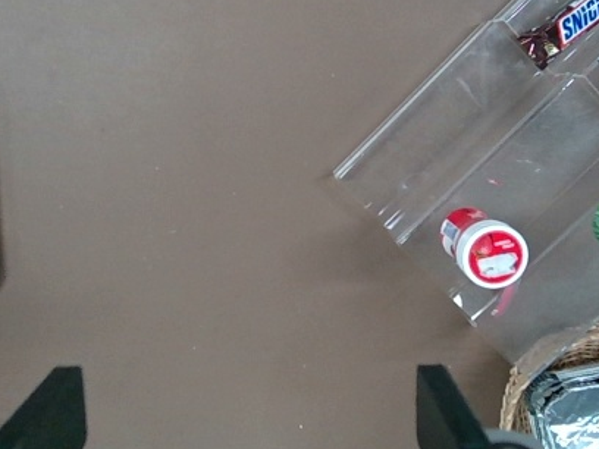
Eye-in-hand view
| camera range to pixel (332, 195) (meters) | 0.614 |
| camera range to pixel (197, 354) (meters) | 0.658 |
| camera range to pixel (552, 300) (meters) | 0.599 |
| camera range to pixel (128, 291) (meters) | 0.643 |
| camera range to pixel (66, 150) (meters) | 0.609 |
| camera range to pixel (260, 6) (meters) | 0.572 |
